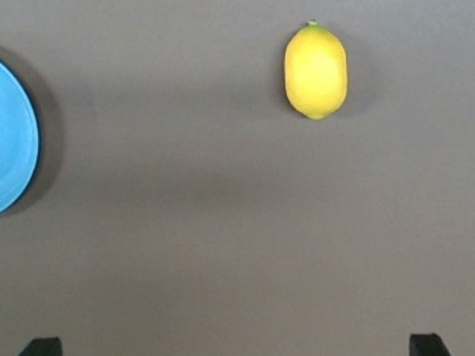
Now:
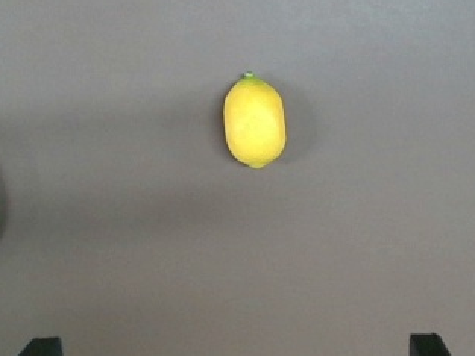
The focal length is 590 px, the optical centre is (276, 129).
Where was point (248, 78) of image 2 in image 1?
[311, 26]
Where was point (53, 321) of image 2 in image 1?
[104, 261]
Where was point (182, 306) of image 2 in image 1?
[231, 255]
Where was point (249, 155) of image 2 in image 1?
[308, 105]
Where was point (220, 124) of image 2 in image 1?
[281, 73]
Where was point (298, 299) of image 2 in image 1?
[347, 256]
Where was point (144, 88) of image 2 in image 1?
[205, 32]
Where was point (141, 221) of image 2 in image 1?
[195, 168]
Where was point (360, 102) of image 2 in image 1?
[426, 58]
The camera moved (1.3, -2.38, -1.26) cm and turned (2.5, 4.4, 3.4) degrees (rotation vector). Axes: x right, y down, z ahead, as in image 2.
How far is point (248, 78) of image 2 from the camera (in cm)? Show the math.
Match in image 1: (311, 26)
Lens distortion: small
Without the rotation = (311, 26) rotated by (-2.5, -4.4, -3.4) degrees = (260, 52)
Disparity in y = 52 - 78 = -26 px
Pixels from centre = 52 - 129 = -77 px
Depth = (focal length * move down - pixels from centre * move ahead) / disparity = (590 * (-2.38) - (-77) * (-1.26)) / (-26) = (-1404.2 - 97.02) / (-26) = -1501.22 / (-26) = 57.7 cm
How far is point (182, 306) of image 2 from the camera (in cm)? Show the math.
Match in image 1: (231, 255)
Lens distortion: small
Without the rotation = (231, 255) rotated by (-2.5, -4.4, -3.4) degrees = (193, 287)
Disparity in y = 287 - 306 = -19 px
Pixels from centre = 287 - 129 = 158 px
Depth = (focal length * move down - pixels from centre * move ahead) / disparity = (590 * (-2.38) - 158 * (-1.26)) / (-19) = (-1404.2 - (-199.08)) / (-19) = -1205.12 / (-19) = 63.4 cm
